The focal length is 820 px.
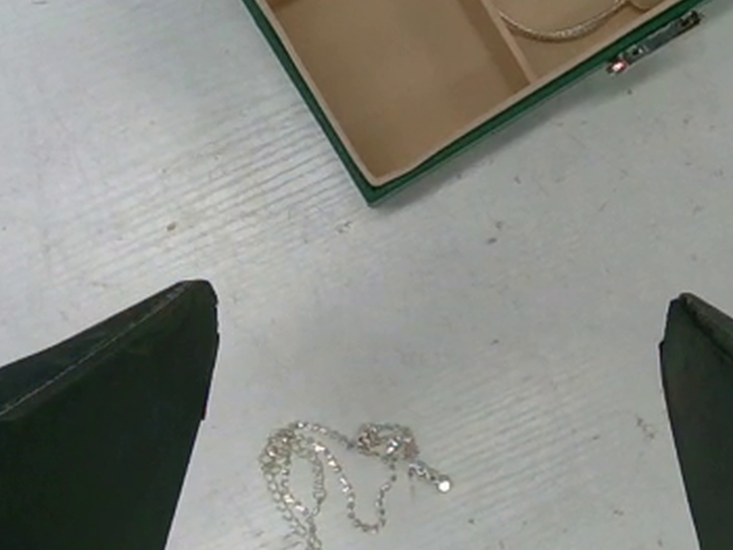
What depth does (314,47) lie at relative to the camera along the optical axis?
0.318 m

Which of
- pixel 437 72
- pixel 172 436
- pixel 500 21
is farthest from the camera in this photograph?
pixel 437 72

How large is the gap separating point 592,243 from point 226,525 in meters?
0.181

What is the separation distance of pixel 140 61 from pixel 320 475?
0.574 ft

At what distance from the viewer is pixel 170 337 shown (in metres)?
0.133

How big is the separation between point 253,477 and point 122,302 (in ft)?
0.277

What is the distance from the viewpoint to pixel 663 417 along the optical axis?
1.076 feet

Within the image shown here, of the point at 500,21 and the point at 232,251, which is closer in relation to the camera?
the point at 500,21

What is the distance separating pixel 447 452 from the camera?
13.00 inches

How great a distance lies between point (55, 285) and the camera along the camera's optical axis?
0.329 m

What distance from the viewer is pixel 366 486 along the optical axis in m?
0.331

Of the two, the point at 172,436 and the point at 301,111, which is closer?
the point at 172,436

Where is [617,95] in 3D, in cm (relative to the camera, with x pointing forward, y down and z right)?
(32.0, -7.3, 10.2)

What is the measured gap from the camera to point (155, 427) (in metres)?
0.128

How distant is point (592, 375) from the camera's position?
0.327m

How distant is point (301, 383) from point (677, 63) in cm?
19.9

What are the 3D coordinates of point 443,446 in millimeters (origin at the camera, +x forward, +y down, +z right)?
(330, 68, 31)

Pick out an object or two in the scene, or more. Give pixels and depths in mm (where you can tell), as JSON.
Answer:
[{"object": "pale chain", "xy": [345, 482]}, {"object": "green box", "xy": [395, 36], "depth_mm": 316}, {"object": "table", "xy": [51, 17], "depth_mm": 323}]
